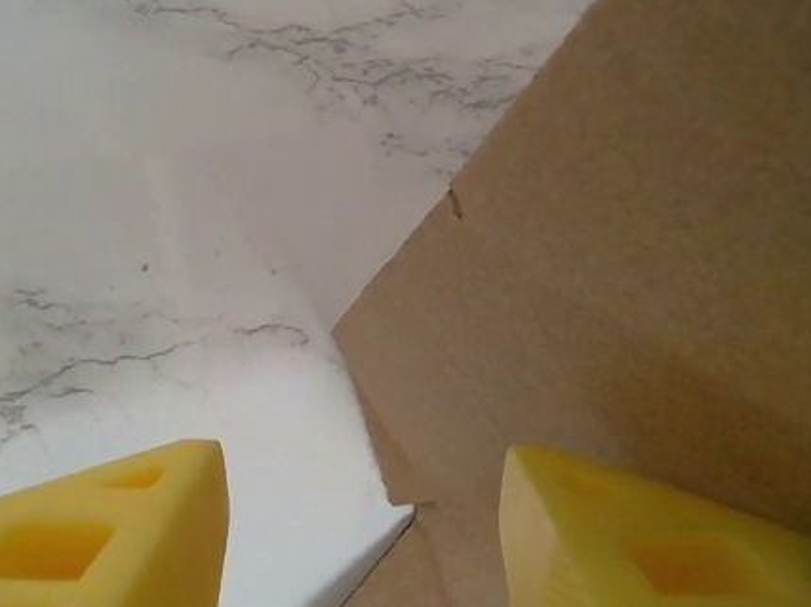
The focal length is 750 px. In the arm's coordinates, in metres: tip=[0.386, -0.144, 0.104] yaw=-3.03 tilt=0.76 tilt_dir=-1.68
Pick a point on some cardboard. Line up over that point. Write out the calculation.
Cardboard: pixel (692, 273)
Where the gripper would land: (294, 450)
Error right in the image ≈ 0.026 m
Error up in the image ≈ 0.022 m
Image right, in the arm's axes = (cos(yaw), sin(yaw)) = (cos(-3.03), sin(-3.03)) = (-0.994, -0.111)
Image up, in the arm's axes = (-sin(yaw), cos(yaw)) = (0.111, -0.994)
Move = error right * image right + error up * image up = 0.026 * (-0.994, -0.111) + 0.022 * (0.111, -0.994) = (-0.023, -0.025) m
New position = tip + move = (0.386, -0.144) + (-0.023, -0.025) = (0.363, -0.169) m
Length of the move = sqrt((-0.023)^2 + (-0.025)^2) = 0.034 m
Lined up to begin with (within 0.02 m)? 0.034 >= 0.02, so no
